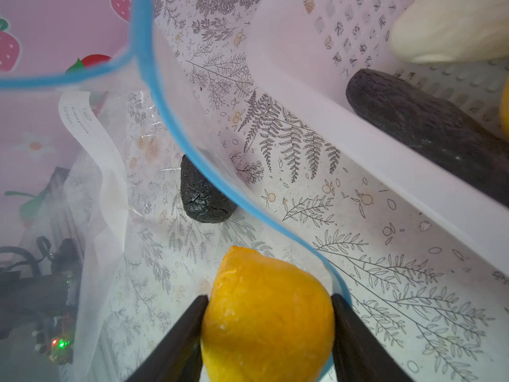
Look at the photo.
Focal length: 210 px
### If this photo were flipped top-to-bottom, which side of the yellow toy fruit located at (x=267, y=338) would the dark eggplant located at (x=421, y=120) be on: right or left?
right

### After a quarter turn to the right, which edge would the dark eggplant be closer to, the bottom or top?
bottom

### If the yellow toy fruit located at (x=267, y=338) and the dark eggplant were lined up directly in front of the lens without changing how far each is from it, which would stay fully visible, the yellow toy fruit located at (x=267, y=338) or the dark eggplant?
the yellow toy fruit

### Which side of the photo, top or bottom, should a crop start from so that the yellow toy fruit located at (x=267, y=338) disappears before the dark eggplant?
bottom

